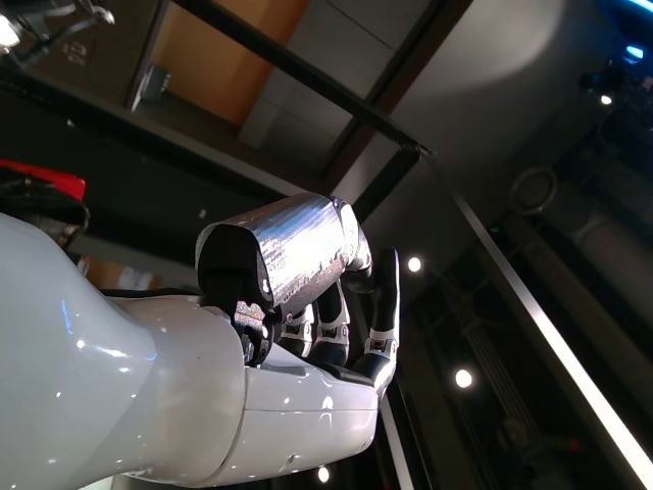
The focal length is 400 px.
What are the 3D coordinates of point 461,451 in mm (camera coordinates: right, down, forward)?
(1083, 1687, 3284)

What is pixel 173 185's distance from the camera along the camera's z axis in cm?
312.8

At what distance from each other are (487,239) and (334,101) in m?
0.403

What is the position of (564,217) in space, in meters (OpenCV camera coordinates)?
(1.806, -0.224, 3.072)

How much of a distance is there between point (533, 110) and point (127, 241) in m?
3.324

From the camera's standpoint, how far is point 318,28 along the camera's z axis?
253.1 cm

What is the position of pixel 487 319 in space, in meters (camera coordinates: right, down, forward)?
(1.343, 0.616, 3.427)

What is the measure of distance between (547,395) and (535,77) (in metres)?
2.218

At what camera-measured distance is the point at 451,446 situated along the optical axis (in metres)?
3.374

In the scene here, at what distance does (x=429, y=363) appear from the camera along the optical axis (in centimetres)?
380.1

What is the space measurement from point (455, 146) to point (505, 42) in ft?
2.409

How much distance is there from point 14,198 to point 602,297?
3322 mm

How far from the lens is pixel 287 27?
2541 millimetres

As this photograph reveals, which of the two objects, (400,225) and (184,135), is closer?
(184,135)

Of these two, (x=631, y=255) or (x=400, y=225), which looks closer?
(x=631, y=255)

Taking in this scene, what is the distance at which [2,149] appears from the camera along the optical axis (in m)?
2.806

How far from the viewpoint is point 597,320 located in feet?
8.904

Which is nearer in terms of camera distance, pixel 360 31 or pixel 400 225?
pixel 360 31

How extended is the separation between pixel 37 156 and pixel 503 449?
13.291ft

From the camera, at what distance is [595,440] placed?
253.5cm

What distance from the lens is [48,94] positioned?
0.696m
